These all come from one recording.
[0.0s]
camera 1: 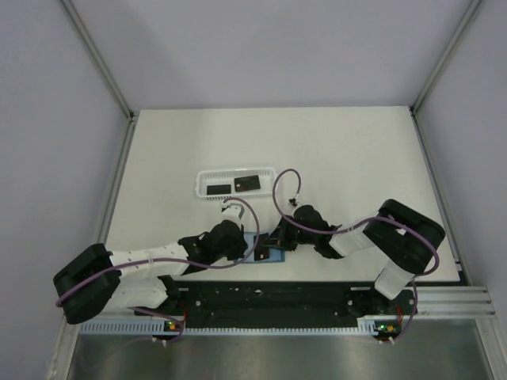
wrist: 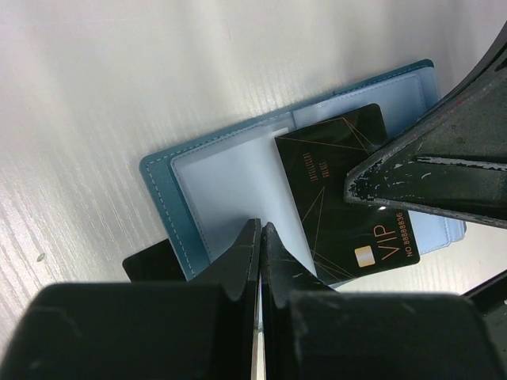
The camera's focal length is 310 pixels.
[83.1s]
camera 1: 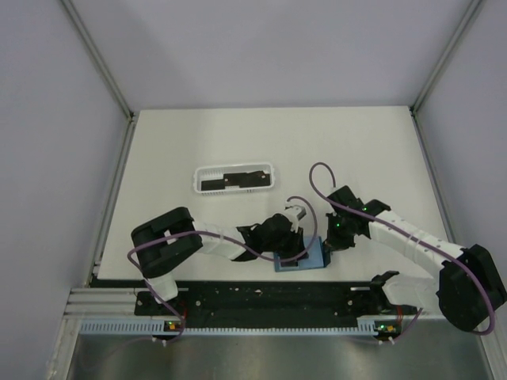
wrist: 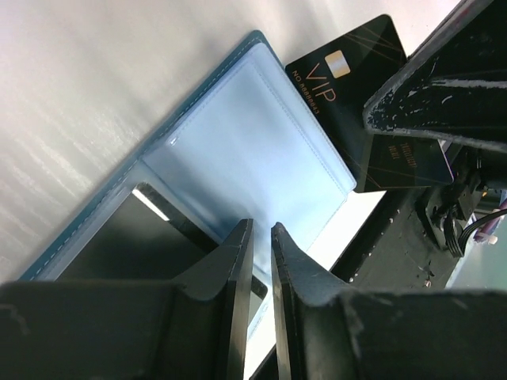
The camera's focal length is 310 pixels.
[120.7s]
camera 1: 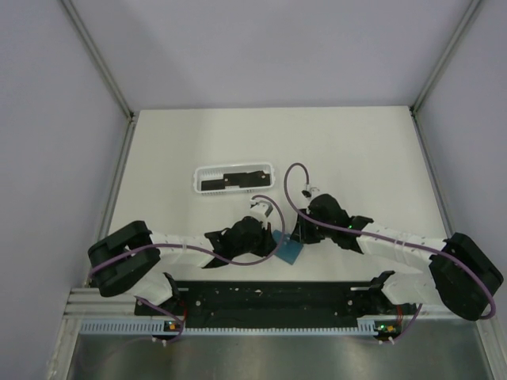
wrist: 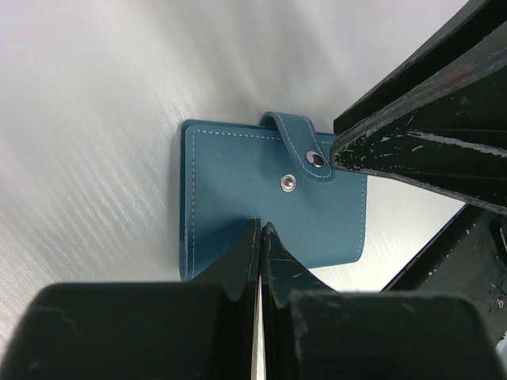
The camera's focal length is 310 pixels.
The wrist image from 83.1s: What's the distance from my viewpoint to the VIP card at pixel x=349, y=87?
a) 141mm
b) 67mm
a
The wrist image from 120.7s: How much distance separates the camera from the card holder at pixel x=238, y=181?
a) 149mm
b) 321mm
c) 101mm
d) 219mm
a
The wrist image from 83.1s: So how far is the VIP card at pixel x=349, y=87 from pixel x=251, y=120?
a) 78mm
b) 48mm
b
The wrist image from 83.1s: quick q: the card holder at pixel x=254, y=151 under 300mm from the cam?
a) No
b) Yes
b
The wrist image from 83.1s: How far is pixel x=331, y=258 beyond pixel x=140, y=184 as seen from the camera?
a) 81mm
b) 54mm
a
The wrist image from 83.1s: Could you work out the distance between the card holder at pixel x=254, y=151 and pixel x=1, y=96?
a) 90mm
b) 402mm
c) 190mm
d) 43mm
a
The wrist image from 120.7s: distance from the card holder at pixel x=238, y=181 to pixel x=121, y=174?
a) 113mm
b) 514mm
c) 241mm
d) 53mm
d
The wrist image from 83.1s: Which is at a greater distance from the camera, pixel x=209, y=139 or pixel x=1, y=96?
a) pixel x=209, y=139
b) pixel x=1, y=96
a
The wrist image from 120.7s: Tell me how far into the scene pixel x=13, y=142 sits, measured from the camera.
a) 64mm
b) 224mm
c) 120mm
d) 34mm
c
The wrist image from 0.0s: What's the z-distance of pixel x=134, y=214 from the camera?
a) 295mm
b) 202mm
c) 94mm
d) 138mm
d
